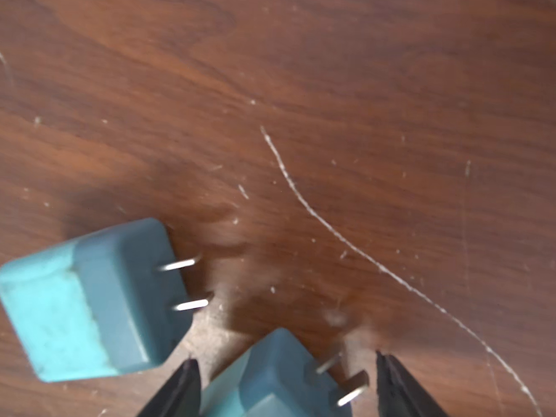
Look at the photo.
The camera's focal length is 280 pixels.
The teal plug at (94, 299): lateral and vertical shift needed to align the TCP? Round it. left: 5 centimeters, up: 4 centimeters
